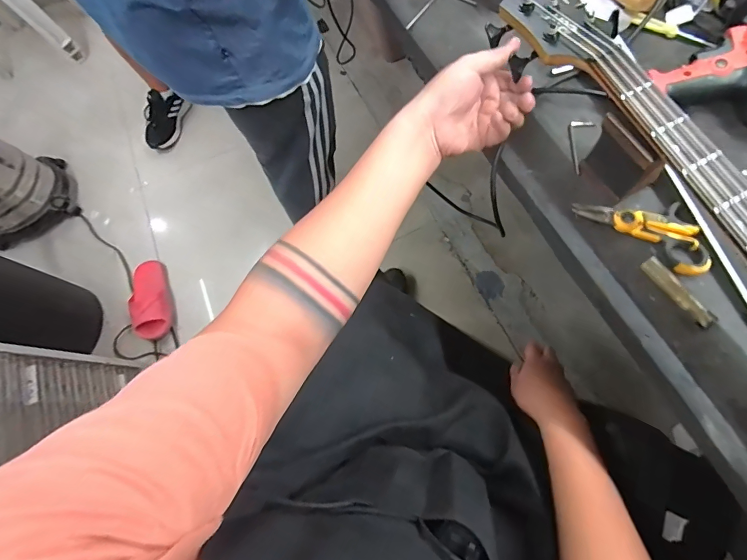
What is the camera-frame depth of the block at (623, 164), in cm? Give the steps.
Opposite edges: (601, 125), (657, 179)
True size parallel to the image plane ~ 8.2 cm
Size in pixels = sqrt((657 - 601)**2 + (179 - 125)**2) = 78 px
Focal length ~ 390 px
Distance = focal length * true size / size in pixels = 390 * 8.2 / 78 = 41.0 cm
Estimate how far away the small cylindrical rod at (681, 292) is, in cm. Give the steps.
Opposite edges: (645, 260), (710, 325)
True size parallel to the image plane ~ 9.1 cm
Size in pixels = sqrt((710 - 645)**2 + (325 - 260)**2) = 92 px
Distance = focal length * true size / size in pixels = 390 * 9.1 / 92 = 38.6 cm
